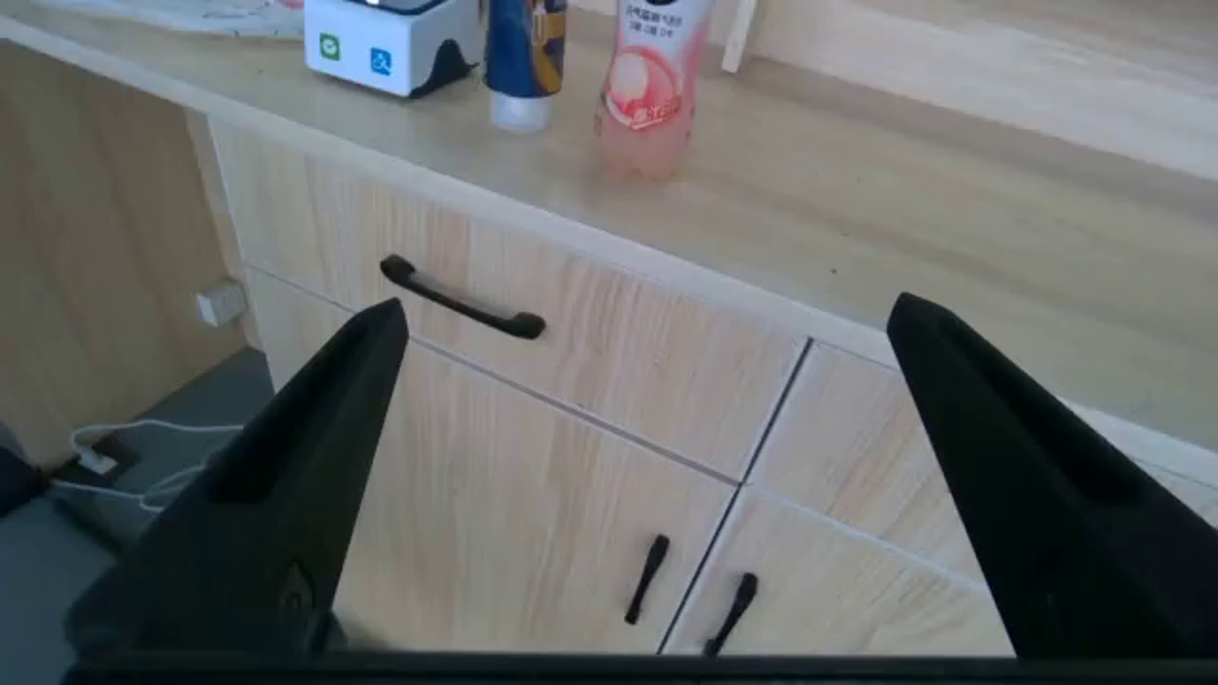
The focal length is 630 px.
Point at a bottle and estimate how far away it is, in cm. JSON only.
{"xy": [653, 86], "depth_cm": 37.9}
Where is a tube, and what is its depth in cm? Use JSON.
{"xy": [524, 56], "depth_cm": 42.0}
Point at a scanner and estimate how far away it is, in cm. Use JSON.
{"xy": [381, 39], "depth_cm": 45.1}
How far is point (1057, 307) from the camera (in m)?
0.376
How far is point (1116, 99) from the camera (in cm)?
58.7
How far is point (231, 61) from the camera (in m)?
0.487
